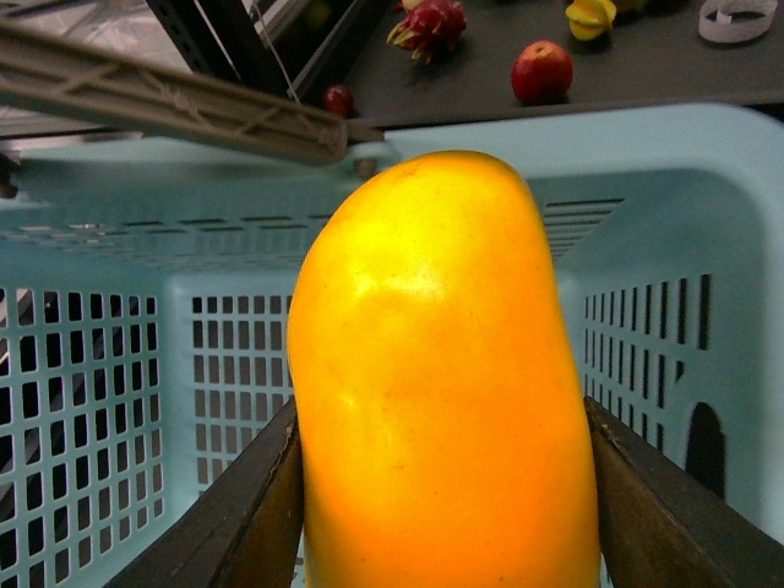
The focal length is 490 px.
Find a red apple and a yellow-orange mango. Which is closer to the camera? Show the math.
Red apple: at (542, 72), depth ≈ 72.5 cm
Yellow-orange mango: at (441, 380), depth ≈ 7.3 cm
Depths: 7.3 < 72.5
Answer: yellow-orange mango
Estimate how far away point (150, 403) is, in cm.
37.7
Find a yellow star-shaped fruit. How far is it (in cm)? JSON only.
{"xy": [591, 18], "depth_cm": 78.8}
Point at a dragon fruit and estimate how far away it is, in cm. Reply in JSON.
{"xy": [426, 28], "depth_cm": 85.9}
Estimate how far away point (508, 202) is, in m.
0.084
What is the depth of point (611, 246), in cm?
22.1
